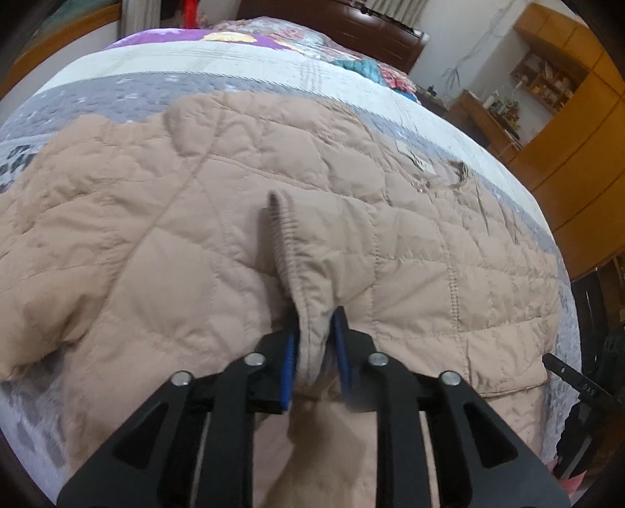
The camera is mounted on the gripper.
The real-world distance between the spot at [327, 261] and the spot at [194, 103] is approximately 19.9 cm.
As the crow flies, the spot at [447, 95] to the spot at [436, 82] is 21.3 cm.
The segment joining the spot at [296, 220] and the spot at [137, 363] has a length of 11.8 cm.
